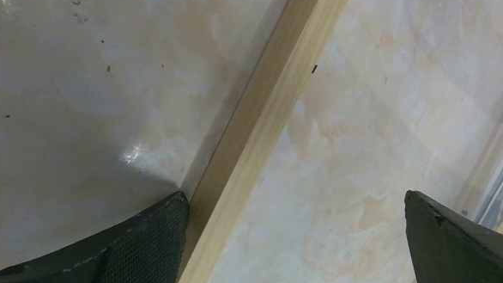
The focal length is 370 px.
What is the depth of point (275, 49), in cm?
14.9
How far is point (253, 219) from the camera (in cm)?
18.6
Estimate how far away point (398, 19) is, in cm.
20.3
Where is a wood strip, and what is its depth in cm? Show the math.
Location: (316, 4)
Endpoints: (224, 132), (270, 154)
Size in pixels = sqrt((270 - 224)**2 + (154 - 132)**2) = 51 px
True size ~ 2.1 cm
Distance from the camera = focal length * true size / size in pixels = 370 * 2.1 / 51 = 15.2 cm
